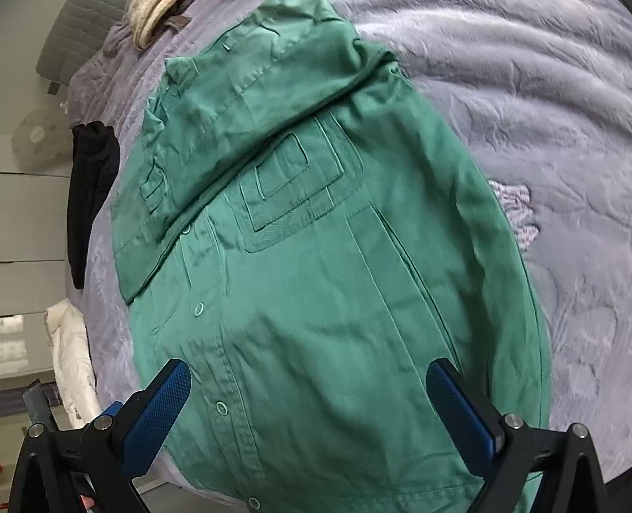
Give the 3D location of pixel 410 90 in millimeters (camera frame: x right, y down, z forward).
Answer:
(70, -123, 172)

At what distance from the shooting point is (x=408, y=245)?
16.7cm

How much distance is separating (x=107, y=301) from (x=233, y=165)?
460mm

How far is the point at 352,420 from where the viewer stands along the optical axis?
156 millimetres

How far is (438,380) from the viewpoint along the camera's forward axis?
9.3 cm

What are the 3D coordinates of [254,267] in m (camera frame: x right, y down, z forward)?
(-0.051, 0.009, 0.229)

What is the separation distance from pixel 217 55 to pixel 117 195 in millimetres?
336

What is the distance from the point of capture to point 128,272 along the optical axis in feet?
1.32

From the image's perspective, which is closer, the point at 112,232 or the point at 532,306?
the point at 532,306

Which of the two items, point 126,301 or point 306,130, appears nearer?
point 306,130

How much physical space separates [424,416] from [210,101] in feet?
1.21

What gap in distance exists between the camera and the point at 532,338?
10.6 cm

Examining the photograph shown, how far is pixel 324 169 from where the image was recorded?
21.0 centimetres

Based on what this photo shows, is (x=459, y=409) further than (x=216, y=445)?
No

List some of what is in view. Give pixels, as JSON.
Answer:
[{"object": "fan", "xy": [37, 137]}, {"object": "bed", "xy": [566, 108]}, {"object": "grey quilted headboard", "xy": [73, 30]}]

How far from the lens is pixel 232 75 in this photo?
267 millimetres

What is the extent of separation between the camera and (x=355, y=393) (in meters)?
0.16

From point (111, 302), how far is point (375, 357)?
55.7 centimetres
